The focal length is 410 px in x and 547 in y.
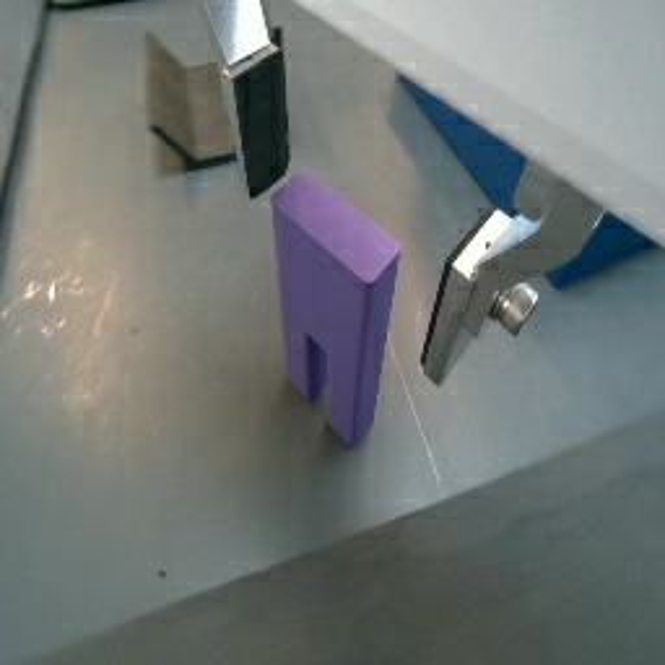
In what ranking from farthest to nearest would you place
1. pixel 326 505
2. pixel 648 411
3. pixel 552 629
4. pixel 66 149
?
pixel 66 149 → pixel 648 411 → pixel 326 505 → pixel 552 629

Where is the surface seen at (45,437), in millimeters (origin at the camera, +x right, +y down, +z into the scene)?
(-157, 44, 225)

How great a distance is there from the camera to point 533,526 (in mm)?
166

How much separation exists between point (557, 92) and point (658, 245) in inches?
12.13

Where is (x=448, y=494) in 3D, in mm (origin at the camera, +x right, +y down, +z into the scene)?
(64, 63, 210)

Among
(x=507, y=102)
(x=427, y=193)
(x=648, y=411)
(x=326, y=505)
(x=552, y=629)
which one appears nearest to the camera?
(x=507, y=102)

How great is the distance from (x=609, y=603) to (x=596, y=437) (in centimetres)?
12.0

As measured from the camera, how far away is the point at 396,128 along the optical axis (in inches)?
14.22

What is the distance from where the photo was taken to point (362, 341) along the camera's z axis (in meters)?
0.16

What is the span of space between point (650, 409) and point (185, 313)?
0.935 ft

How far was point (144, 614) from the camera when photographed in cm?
18.4

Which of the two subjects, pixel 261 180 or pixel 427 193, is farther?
pixel 427 193

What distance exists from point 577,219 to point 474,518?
130 mm

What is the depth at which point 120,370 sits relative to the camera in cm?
24.6

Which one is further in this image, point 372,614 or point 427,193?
point 427,193

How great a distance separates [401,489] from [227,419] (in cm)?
10.0

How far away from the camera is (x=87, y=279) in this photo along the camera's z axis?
0.917ft

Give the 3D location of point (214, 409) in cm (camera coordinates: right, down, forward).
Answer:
(-6.4, 3.3, 23.3)

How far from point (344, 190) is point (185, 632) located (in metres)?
0.25

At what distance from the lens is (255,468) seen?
21.7 centimetres

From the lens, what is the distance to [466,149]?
33.0cm

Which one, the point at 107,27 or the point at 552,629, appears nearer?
the point at 552,629

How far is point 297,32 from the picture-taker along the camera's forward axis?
44.6 centimetres
